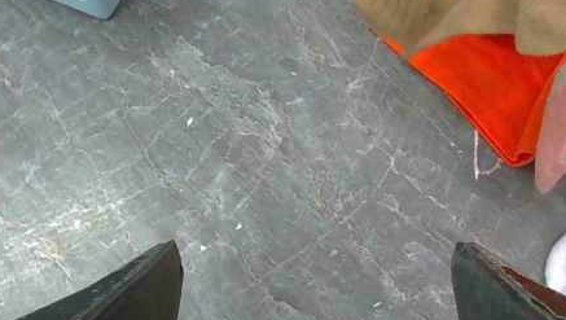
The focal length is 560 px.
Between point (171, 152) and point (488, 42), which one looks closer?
point (171, 152)

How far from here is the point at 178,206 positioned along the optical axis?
33.0cm

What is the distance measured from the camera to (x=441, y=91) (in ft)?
1.25

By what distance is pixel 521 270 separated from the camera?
339 millimetres

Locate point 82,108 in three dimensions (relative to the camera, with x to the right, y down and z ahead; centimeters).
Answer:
(-11.9, -3.0, 34.5)

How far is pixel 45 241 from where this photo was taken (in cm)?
31.4

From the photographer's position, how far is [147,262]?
12.7 cm

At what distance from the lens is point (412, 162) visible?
1.174 feet

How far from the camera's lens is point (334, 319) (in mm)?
315

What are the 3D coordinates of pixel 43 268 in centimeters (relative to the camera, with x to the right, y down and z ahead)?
(-12.9, 5.9, 30.8)

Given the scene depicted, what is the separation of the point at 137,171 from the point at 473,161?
0.698 feet

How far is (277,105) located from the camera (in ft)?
1.19

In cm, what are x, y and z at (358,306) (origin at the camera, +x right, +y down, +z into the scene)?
(4.4, 8.5, 31.9)

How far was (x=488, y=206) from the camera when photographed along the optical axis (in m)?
0.35

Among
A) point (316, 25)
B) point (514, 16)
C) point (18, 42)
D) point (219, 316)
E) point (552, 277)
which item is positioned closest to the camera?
point (514, 16)

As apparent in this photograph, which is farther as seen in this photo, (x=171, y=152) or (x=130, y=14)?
(x=130, y=14)

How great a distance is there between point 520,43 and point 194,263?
204mm

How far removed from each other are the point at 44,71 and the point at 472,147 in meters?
0.27

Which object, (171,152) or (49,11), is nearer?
(171,152)

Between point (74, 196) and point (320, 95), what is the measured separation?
0.16 m

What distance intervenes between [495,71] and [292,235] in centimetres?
18.9

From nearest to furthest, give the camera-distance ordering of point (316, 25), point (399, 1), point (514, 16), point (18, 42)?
point (514, 16) → point (399, 1) → point (18, 42) → point (316, 25)

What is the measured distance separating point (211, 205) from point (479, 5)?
0.18m
